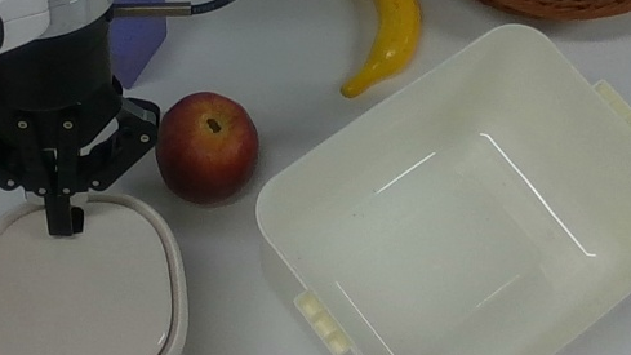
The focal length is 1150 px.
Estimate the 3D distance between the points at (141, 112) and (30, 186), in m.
0.08
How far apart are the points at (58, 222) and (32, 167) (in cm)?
6.3
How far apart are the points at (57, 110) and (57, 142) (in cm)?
5.5
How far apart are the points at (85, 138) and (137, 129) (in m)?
0.03
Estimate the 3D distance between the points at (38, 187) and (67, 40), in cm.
13.0
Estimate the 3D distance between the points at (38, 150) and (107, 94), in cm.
5.5
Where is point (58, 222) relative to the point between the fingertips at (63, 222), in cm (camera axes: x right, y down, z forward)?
-0.2, -0.1, -0.9
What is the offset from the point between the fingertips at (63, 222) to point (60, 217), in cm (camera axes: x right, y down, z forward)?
-0.1, -0.4, -0.9
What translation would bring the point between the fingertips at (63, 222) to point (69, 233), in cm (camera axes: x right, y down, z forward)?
0.5, 0.5, -1.1
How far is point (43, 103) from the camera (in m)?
0.60
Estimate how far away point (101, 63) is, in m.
0.61
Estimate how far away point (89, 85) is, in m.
0.61
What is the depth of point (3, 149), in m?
0.69
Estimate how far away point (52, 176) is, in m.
0.69
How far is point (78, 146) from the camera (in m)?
0.65
